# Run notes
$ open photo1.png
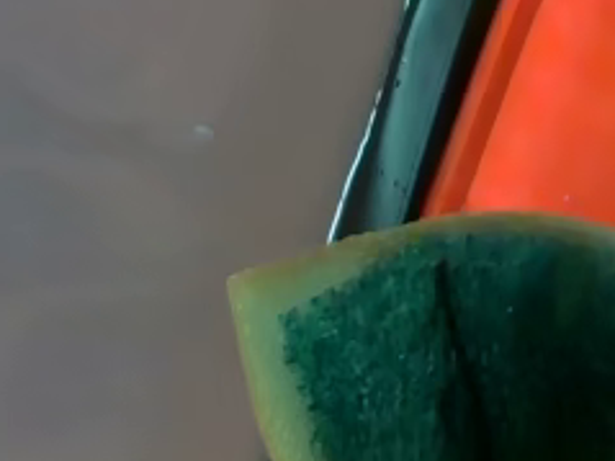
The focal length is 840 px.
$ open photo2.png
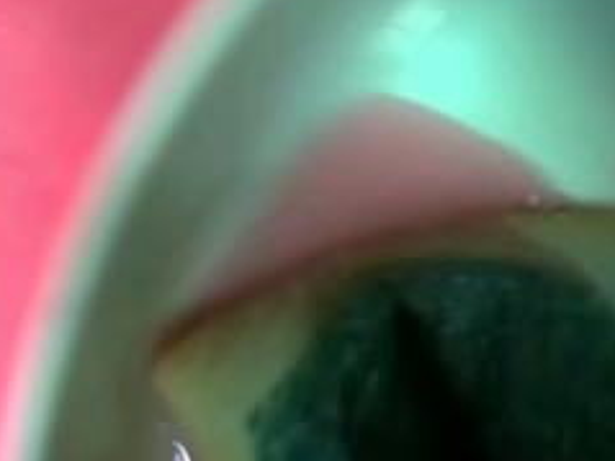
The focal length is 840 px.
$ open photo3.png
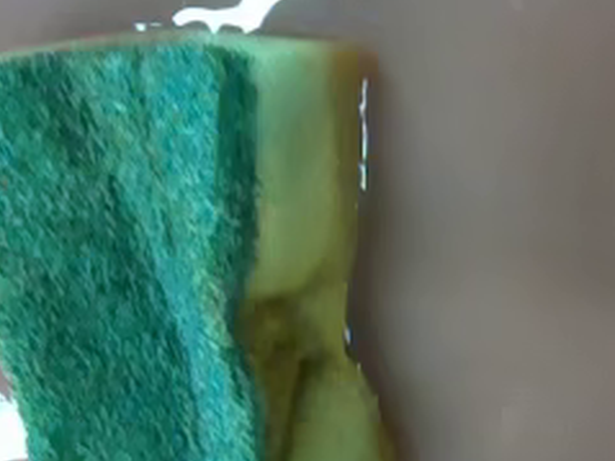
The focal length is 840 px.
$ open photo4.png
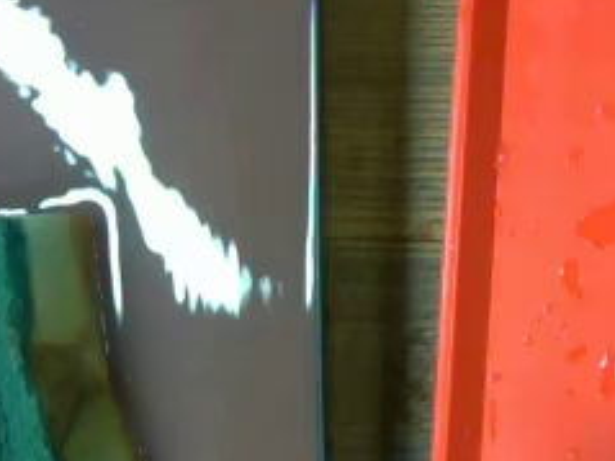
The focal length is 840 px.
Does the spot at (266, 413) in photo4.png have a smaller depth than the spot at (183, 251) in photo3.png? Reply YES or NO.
NO
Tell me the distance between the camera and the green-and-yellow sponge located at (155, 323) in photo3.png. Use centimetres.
13.3 cm
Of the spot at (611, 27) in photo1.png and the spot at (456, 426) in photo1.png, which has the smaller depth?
The spot at (456, 426) in photo1.png
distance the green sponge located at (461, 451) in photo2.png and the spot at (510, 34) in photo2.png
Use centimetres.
4.0 cm
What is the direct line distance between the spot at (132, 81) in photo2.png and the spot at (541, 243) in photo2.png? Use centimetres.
4.0 cm
